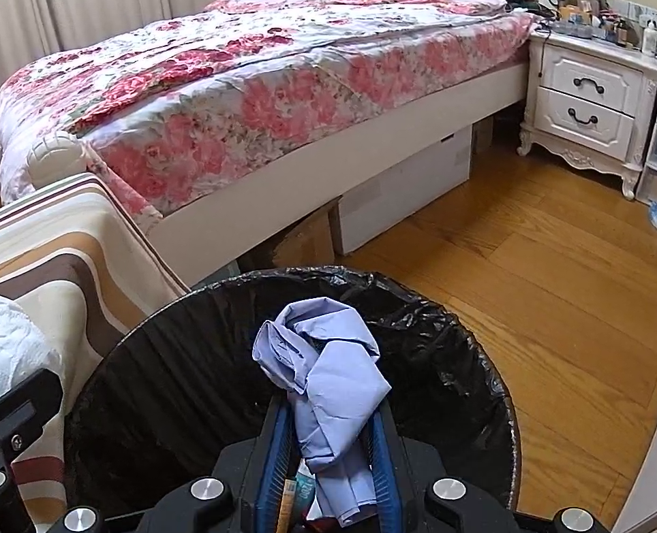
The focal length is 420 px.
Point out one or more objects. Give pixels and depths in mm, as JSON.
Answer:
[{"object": "crumpled lilac tissue", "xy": [322, 391], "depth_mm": 109}, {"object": "black liner", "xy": [207, 370], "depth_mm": 299}]

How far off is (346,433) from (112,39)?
2.279m

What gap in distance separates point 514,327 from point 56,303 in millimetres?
965

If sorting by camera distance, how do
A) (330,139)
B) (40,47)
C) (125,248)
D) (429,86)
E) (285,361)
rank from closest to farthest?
(285,361)
(125,248)
(330,139)
(429,86)
(40,47)

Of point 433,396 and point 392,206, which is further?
point 392,206

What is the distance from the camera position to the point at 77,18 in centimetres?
203.5

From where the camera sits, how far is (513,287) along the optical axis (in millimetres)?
1046

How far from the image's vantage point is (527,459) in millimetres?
686

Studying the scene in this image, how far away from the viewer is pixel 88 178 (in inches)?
13.85

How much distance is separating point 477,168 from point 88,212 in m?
1.509

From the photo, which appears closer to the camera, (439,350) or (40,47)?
(439,350)

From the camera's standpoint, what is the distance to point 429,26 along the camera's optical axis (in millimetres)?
996

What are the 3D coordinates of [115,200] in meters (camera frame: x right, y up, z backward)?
(-0.198, 0.065, -0.354)

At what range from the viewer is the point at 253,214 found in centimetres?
84.8

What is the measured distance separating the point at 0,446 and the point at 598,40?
188.4cm

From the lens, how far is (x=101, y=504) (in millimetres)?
203

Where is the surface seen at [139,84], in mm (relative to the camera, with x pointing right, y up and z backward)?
(-323, 321, -627)

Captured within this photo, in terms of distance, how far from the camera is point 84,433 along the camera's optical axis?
22.1 centimetres
